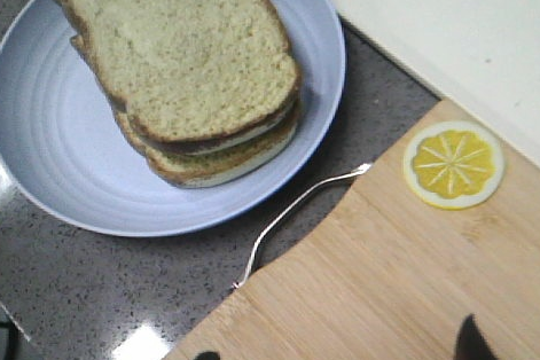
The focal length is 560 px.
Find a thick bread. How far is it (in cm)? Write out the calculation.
Pixel: (188, 49)
Edges: (88, 61), (295, 61)
Span in pixels = 295 - 88 = 207 px
True span: about 11.7 cm
Distance = focal length * true span / span in pixels = 560 * 11.7 / 207 = 31.7 cm
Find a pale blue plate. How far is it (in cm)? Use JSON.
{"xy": [61, 145], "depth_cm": 37.0}
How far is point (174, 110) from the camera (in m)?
0.315
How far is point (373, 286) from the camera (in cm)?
31.2
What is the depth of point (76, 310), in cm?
33.5
